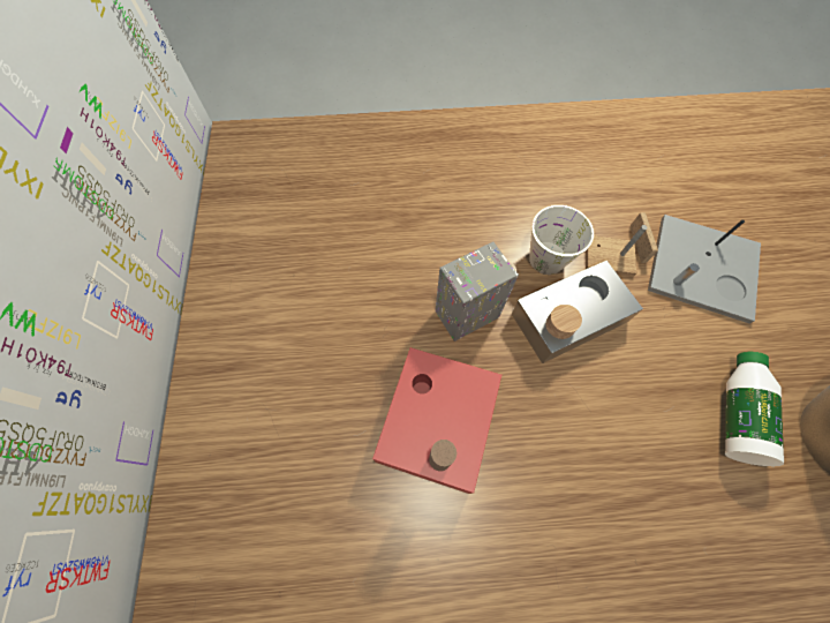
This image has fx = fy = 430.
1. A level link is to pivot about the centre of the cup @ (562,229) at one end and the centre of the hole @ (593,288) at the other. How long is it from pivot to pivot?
Roughly 8 centimeters
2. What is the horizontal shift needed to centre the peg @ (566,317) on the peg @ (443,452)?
Roughly 21 centimeters
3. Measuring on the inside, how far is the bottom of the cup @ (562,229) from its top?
Roughly 6 centimeters
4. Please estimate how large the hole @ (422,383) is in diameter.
Roughly 2 centimeters
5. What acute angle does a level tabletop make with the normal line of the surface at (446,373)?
Roughly 90°
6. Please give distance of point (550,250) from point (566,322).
Roughly 9 centimeters
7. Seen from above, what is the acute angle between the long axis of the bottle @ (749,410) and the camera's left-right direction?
Roughly 73°
